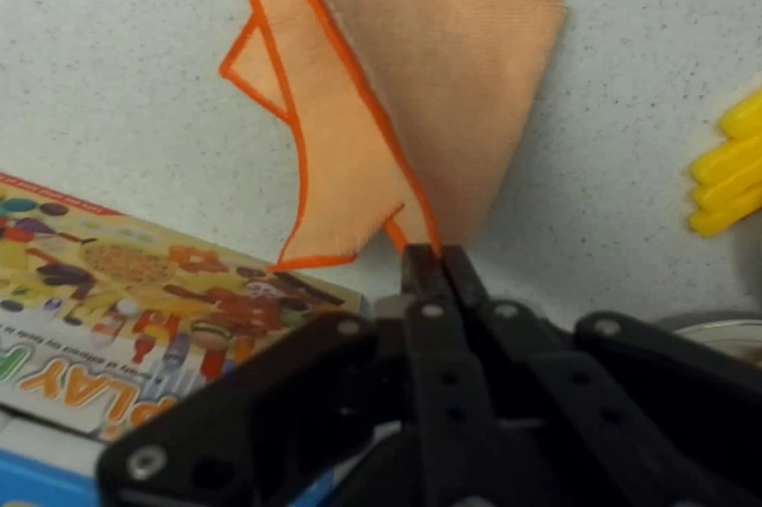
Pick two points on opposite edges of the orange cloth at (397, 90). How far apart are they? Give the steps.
True size ≈ 14.6 cm
Endpoints: (243, 90), (535, 90)
Size in the image = 535 - 243 = 292 px
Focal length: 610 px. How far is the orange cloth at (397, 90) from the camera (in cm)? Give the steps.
Depth = focal length * true size / size in the image = 610 * 14.6 / 292 = 30.5 cm
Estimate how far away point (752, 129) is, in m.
0.286
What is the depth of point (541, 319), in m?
0.126
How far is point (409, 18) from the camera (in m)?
0.278
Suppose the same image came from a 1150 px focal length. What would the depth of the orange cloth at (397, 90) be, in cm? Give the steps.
Depth = focal length * true size / size in the image = 1150 * 14.6 / 292 = 57.5 cm
